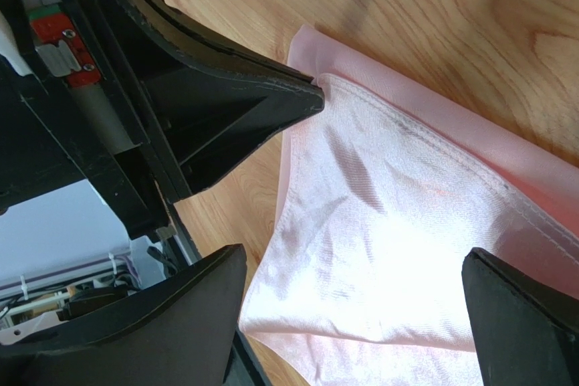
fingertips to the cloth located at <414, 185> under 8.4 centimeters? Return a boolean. true
